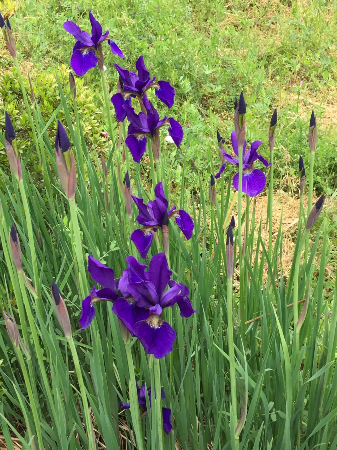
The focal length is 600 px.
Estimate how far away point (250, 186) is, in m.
0.822
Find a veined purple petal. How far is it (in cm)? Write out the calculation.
Location: (155, 336)
Edges: (139, 321), (171, 351)
Apparent size = √((171 - 139)² + (351 - 321)²) = 44 px
Real size ≈ 3.8 cm
Depth = focal length · real size / apparent size = 600 · 3.8 / 44 = 51.8 cm
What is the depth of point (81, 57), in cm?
90.3
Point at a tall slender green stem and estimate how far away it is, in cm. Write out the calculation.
Location: (31, 243)
Edges: (21, 179), (41, 316)
Apparent size = √((41 - 21)² + (316 - 179)²) = 138 px
Real size ≈ 13.1 cm
Depth = focal length · real size / apparent size = 600 · 13.1 / 138 = 57.0 cm
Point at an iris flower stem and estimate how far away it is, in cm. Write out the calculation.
Location: (239, 233)
Edges: (239, 145), (243, 322)
Apparent size = √((243 - 239)² + (322 - 145)²) = 177 px
Real size ≈ 22.2 cm
Depth = focal length · real size / apparent size = 600 · 22.2 / 177 = 75.3 cm
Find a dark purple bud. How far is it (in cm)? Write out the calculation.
Location: (61, 310)
Edges: (52, 281), (70, 339)
Apparent size = √((70 - 52)² + (339 - 281)²) = 61 px
Real size ≈ 5.4 cm
Depth = focal length · real size / apparent size = 600 · 5.4 / 61 = 53.1 cm
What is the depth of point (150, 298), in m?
0.552
